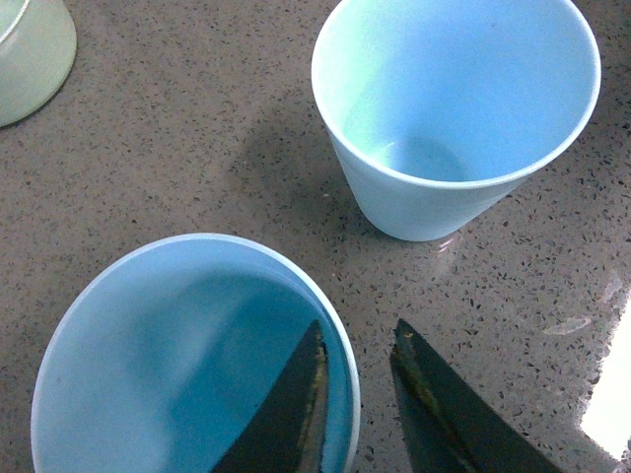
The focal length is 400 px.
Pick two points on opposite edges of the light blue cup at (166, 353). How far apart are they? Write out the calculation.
Actual size ≈ 7.0 cm
Opposite edges: (45, 353), (352, 353)
Size in pixels = 352 - 45 = 307 px
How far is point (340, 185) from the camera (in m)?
0.190
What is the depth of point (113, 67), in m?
0.228
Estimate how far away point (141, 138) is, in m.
0.212
